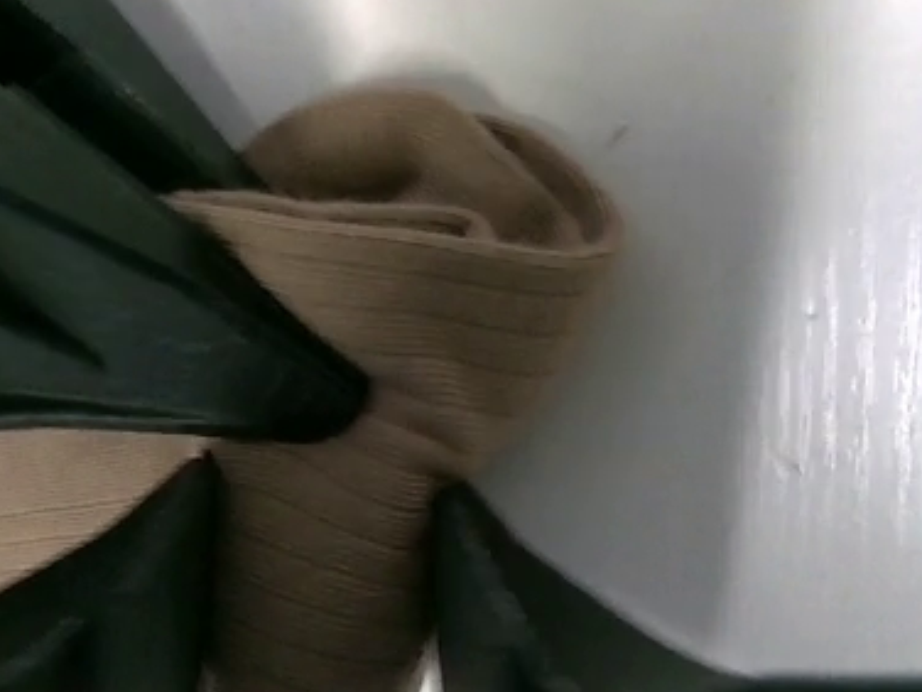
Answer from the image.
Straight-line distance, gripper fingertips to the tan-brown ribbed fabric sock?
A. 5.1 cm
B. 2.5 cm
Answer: A
